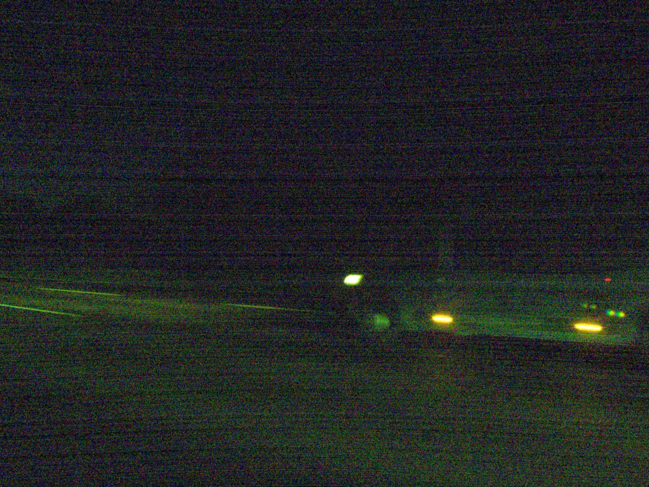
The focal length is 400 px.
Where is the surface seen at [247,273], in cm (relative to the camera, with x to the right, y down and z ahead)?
(-365, 136, 1870)

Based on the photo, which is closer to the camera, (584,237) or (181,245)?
(584,237)

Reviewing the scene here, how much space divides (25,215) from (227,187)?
124ft

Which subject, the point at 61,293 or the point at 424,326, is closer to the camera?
the point at 424,326

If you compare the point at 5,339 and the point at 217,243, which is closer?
the point at 5,339

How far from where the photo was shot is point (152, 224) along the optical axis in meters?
24.6

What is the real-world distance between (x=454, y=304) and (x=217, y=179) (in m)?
17.9

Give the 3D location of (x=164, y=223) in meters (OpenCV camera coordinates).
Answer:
(-10.04, -1.23, 24.47)

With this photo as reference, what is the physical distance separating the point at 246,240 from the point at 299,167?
4.52 m

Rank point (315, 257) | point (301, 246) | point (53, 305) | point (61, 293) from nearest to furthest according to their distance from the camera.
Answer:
point (53, 305) < point (61, 293) < point (301, 246) < point (315, 257)

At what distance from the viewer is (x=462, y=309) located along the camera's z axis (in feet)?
20.8

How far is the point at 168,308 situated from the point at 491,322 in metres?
8.85

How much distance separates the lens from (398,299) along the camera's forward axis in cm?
691

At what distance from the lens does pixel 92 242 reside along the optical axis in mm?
36273

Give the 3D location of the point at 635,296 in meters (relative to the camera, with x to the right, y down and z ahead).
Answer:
(4.01, 0.66, 5.33)

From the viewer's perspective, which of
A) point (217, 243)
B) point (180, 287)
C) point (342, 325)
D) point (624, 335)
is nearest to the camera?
point (624, 335)

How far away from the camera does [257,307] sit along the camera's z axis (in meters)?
11.8

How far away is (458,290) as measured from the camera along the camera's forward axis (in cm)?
638

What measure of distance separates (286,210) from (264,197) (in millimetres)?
1635

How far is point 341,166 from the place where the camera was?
19.3 metres

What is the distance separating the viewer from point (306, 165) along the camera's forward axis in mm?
21543

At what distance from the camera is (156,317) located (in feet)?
31.6

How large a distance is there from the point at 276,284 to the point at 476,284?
12.4m
